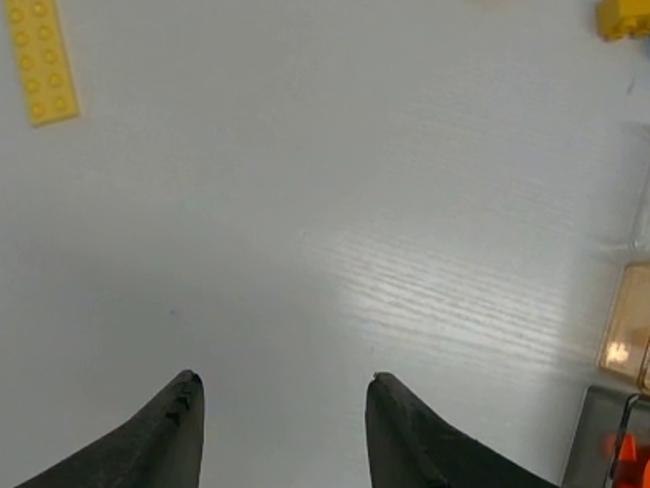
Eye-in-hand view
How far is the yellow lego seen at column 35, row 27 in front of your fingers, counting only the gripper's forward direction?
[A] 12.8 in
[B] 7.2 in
A
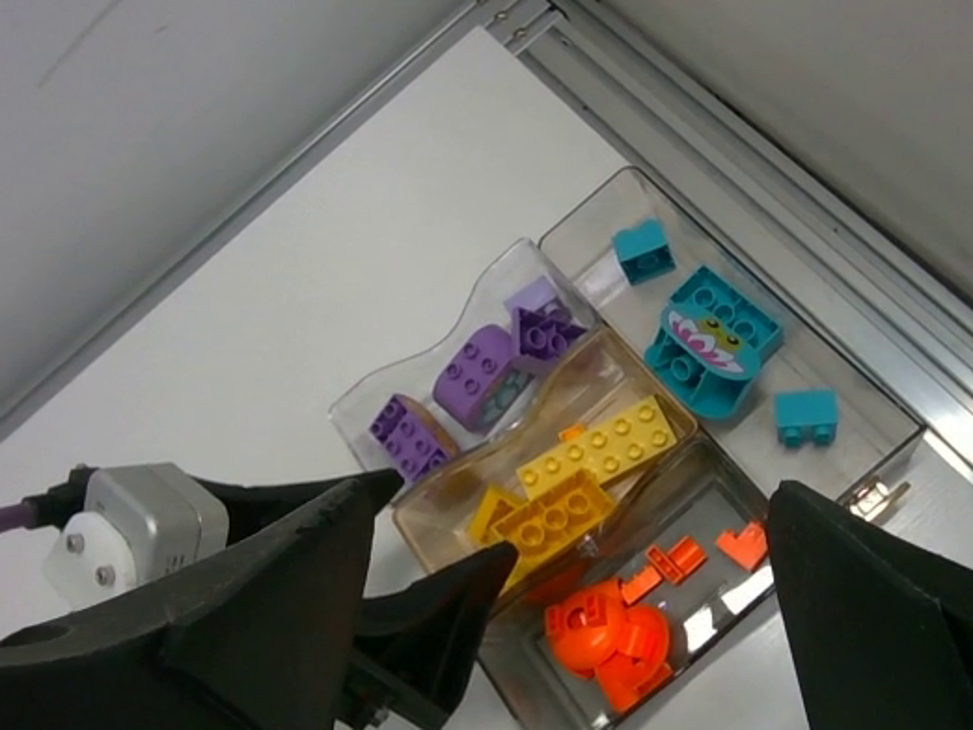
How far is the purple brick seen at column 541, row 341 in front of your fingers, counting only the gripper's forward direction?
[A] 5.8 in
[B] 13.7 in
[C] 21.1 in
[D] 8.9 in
D
